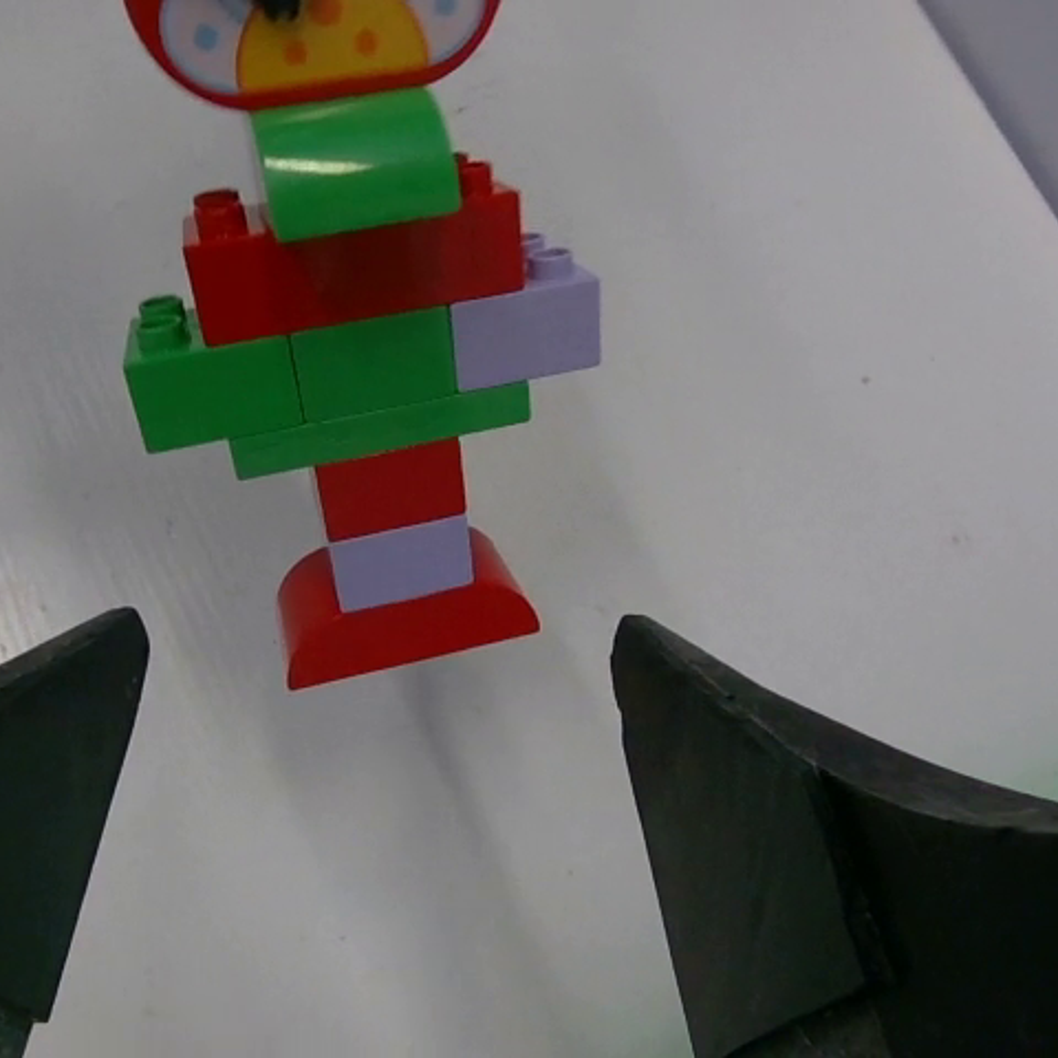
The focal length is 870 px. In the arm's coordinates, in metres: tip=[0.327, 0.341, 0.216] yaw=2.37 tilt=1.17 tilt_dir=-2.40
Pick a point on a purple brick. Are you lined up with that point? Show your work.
Purple brick: pixel (400, 563)
Spot straight below the gripper: (357, 667)
Gap right in the image ~ 0.008 m
Gap up in the image ~ 0.022 m
Image right, in the arm's axes = (cos(yaw), sin(yaw)) = (cos(2.37), sin(2.37)) = (-0.717, 0.697)
Image up, in the arm's axes = (-sin(yaw), cos(yaw)) = (-0.697, -0.717)
Move = gap right * image right + gap up * image up = 0.008 * (-0.717, 0.697) + 0.022 * (-0.697, -0.717) = (-0.021, -0.010) m
Goal = tip + move = (0.327, 0.341) + (-0.021, -0.010) = (0.306, 0.331) m
Length of the move = sqrt((-0.021)**2 + (-0.010)**2) = 0.023 m
Lined up (within 0.02 m)? 0.023 >= 0.02, so no
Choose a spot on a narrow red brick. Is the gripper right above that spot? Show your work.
Narrow red brick: pixel (389, 488)
Spot straight below the gripper: (357, 667)
Gap right in the image ~ 0.005 m
Gap up in the image ~ 0.034 m
Image right, in the arm's axes = (cos(yaw), sin(yaw)) = (cos(2.37), sin(2.37)) = (-0.717, 0.697)
Image up, in the arm's axes = (-sin(yaw), cos(yaw)) = (-0.697, -0.717)
Move = gap right * image right + gap up * image up = 0.005 * (-0.717, 0.697) + 0.034 * (-0.697, -0.717) = (-0.027, -0.021) m
Goal = tip + move = (0.327, 0.341) + (-0.027, -0.021) = (0.300, 0.320) m
Length of the move = sqrt((-0.027)**2 + (-0.021)**2) = 0.034 m
Lined up (within 0.02 m)? 0.034 >= 0.02, so no
